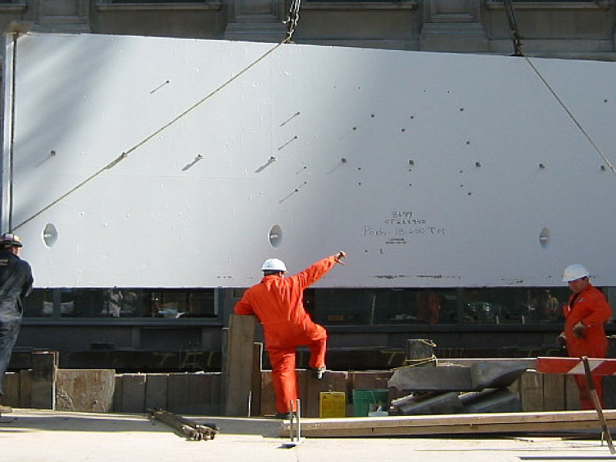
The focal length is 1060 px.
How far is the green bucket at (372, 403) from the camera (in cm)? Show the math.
Edges: (351, 402), (388, 402)
Physical size ≈ 35.4 cm
Size in pixels = 388 − 351 = 37 px
Depth = focal length × physical size / size in pixels = 1060 × 35.4 / 37 = 1014.2 cm
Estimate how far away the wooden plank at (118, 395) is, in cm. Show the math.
Edges: (121, 373), (117, 413)
Physical size ≈ 38.5 cm
Size in pixels = √((121 − 117)² + (413 − 373)²) = 40 px
Depth = focal length × physical size / size in pixels = 1060 × 38.5 / 40 = 1020.2 cm
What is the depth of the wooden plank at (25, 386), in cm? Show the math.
Edges: (26, 370), (25, 408)
Physical size ≈ 36.1 cm
Size in pixels = √((26 − 25)² + (408 − 370)²) = 38 px
Depth = focal length × physical size / size in pixels = 1060 × 36.1 / 38 = 1007.0 cm
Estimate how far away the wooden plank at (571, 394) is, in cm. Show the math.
Edges: (570, 375), (573, 410)
Physical size ≈ 32.1 cm
Size in pixels = √((573 − 570)² + (410 − 375)²) = 35 px
Depth = focal length × physical size / size in pixels = 1060 × 32.1 / 35 = 972.2 cm
